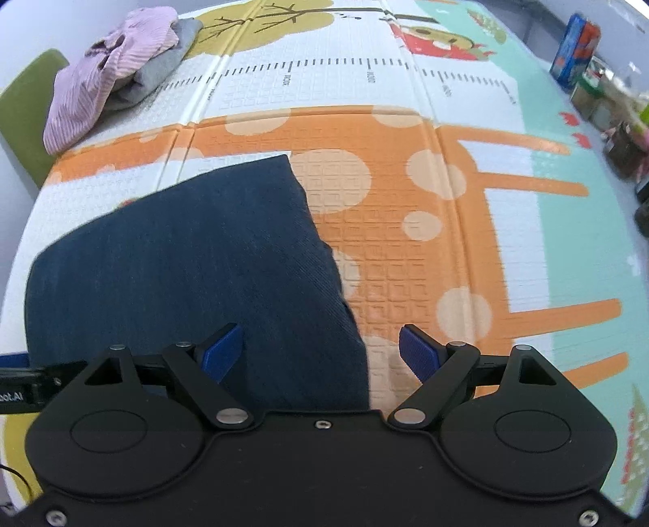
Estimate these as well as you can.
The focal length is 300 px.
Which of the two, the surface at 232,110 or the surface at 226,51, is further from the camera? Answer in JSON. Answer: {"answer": "surface at 226,51"}
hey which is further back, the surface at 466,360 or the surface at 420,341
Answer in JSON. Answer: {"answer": "surface at 420,341"}
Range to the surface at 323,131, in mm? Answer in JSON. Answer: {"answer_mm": 286}
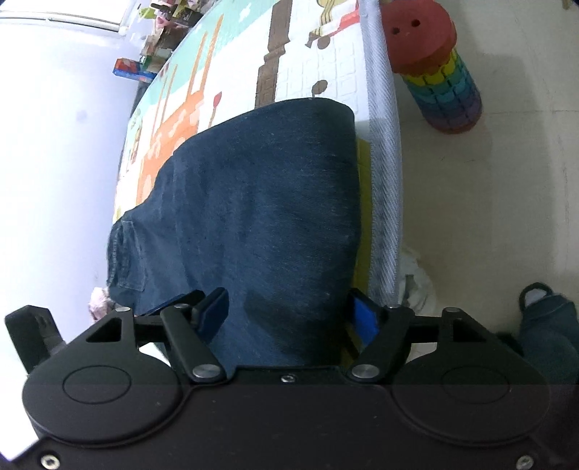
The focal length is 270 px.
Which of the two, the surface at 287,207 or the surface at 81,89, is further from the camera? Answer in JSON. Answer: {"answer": "surface at 81,89"}
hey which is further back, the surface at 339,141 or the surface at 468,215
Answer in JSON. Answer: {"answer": "surface at 468,215"}
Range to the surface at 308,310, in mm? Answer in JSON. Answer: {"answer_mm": 121}
